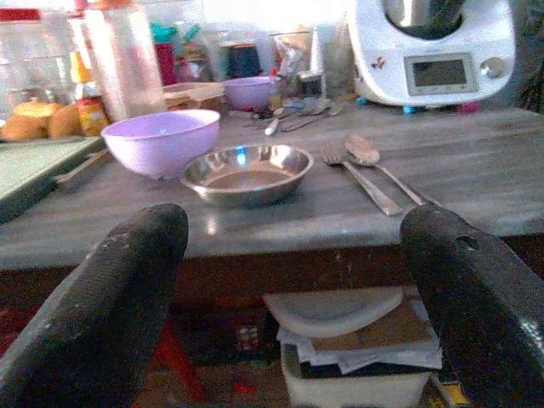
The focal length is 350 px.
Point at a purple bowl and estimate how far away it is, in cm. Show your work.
Pixel: (159, 140)
Endpoints: (108, 150), (216, 140)
Size in the image = √((216 − 108)² + (150 − 140)²) = 108 px
True size ≈ 12.7 cm
Distance from the camera = focal length × true size / size in the image = 350 × 12.7 / 108 = 41.2 cm
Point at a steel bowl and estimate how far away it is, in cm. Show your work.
Pixel: (246, 173)
Endpoints: (180, 180), (307, 172)
Size in the image = √((307 − 180)² + (180 − 172)²) = 127 px
True size ≈ 13.1 cm
Distance from the camera = focal length × true size / size in the image = 350 × 13.1 / 127 = 36.1 cm
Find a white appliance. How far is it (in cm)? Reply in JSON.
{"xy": [438, 51], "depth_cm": 62.4}
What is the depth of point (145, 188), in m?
0.396
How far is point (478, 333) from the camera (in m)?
0.066
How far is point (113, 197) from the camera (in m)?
0.385
